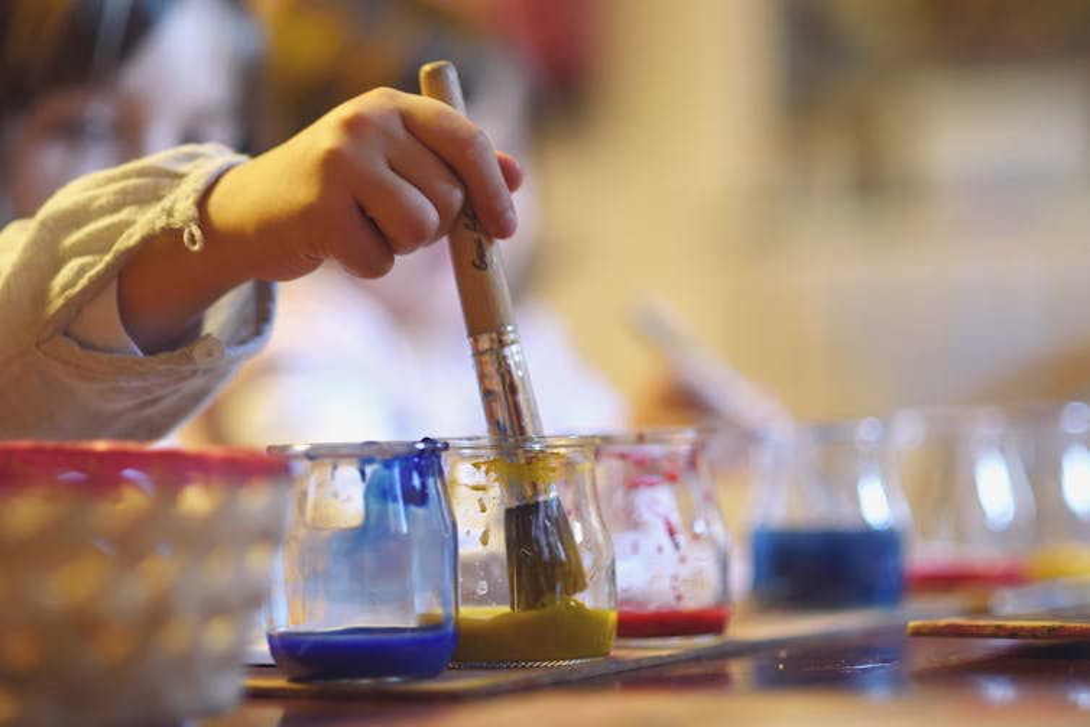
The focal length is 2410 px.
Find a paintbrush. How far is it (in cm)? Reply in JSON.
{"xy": [506, 399], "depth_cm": 89.4}
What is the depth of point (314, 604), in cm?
83.4
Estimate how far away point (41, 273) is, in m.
0.95
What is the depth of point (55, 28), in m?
1.20
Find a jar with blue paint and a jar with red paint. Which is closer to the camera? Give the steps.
Jar with blue paint: pixel (366, 564), depth ≈ 82.6 cm
Jar with red paint: pixel (665, 535), depth ≈ 99.7 cm
Compare the depths: 82.6 < 99.7
Closer: jar with blue paint
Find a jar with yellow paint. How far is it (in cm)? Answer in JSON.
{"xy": [537, 529], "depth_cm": 87.7}
